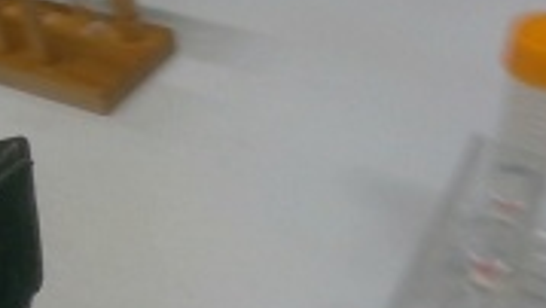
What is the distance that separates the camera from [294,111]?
0.338 metres

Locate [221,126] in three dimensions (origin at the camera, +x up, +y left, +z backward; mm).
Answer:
(14, 26, -333)

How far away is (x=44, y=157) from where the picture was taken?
32.4 cm

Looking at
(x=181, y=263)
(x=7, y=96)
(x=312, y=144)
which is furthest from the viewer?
(x=7, y=96)

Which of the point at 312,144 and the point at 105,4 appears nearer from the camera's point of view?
the point at 312,144

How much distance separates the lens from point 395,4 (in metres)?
0.412

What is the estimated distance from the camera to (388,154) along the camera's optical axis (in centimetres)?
31.0

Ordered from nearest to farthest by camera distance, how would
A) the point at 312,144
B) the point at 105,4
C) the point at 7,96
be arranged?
the point at 312,144 → the point at 7,96 → the point at 105,4

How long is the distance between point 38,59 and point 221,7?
0.402 ft

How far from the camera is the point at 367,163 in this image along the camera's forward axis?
306mm

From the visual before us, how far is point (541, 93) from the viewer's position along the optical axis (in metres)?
0.162

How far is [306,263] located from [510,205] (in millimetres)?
101

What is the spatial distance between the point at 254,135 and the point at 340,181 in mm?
52

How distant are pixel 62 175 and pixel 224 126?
3.15 inches

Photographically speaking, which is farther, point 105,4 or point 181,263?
point 105,4

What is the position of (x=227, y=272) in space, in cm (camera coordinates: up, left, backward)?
(-4.7, 1.8, -26.4)

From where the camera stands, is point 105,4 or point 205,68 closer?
point 205,68

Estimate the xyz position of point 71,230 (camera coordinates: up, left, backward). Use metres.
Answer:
(-0.032, 0.085, -0.286)

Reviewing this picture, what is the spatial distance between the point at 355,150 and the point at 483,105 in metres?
0.075

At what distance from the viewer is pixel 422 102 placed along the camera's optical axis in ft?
1.106

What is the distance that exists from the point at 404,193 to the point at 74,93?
0.175 meters

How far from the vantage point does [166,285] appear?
261 millimetres

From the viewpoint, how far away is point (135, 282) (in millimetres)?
264
